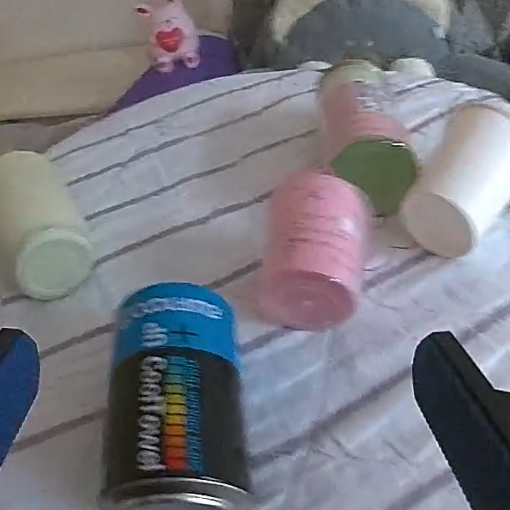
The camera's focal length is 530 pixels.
Splitting the picture with one vertical line so the white paper cup at (x=467, y=180) and the pale green cup at (x=33, y=223) land on different sides, which side gets the pale green cup at (x=33, y=223): right or left?
left
Which side of the pale green cup at (x=33, y=223), right or left from the camera's view, is farther from the white paper cup at (x=467, y=180) for a hand to reach in?
left
